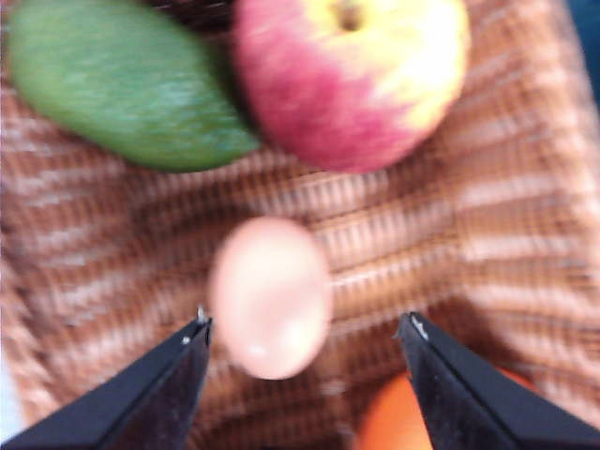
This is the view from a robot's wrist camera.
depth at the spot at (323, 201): 18.4 cm
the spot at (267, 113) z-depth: 13.0 cm
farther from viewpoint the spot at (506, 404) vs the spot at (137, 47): the spot at (137, 47)
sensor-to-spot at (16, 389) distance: 13.1 cm
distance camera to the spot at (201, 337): 11.2 cm
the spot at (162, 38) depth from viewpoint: 13.1 cm
